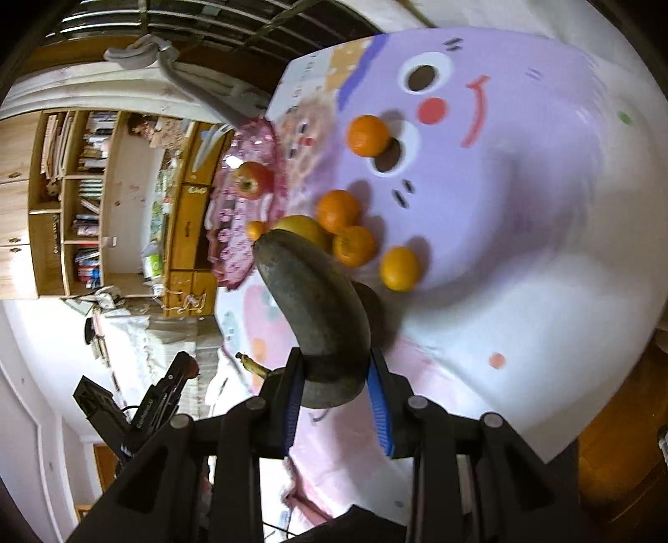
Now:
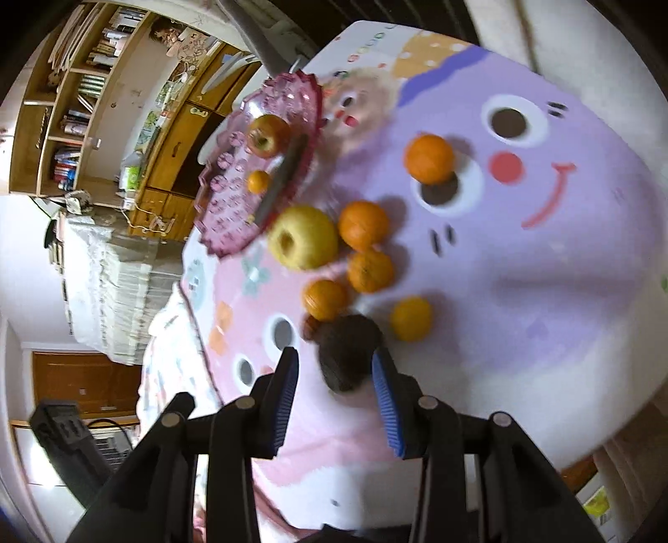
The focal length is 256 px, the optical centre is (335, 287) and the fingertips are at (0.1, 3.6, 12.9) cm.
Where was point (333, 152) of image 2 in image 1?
[304, 171]
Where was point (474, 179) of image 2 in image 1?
[411, 134]
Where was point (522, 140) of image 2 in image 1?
[436, 83]
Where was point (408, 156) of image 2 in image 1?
[349, 140]
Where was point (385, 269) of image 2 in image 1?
[365, 238]
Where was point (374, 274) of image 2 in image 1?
[354, 243]
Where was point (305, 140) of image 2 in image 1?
[279, 170]
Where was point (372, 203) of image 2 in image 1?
[337, 190]
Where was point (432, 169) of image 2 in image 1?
[368, 140]
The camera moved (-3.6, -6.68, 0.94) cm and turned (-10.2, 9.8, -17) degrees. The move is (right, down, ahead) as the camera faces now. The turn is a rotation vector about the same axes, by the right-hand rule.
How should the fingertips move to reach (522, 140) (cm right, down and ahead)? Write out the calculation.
Same point in image 1: (436, 83)
Lens distortion: too large to triangulate
Estimated depth ≈ 15.2 cm
Right of the camera ≈ 16.6 cm
Down from the camera ≈ -13.1 cm
Offset = (right, down, depth) − fingertips = (16.6, -13.1, 15.2) − (0.1, 3.6, 12.9) = (16.5, -16.7, 2.3) cm
Would the fingertips close on that exact spot? no
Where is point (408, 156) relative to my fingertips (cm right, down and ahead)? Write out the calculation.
Same point in image 1: (349, 140)
Lens distortion: too large to triangulate
Estimated depth ≈ 18.8 cm
Right of the camera ≈ 6.2 cm
Down from the camera ≈ -11.0 cm
Offset = (right, down, depth) − fingertips = (6.2, -11.0, 18.8) − (0.1, 3.6, 12.9) = (6.1, -14.6, 5.9) cm
Would the fingertips close on that exact spot? no
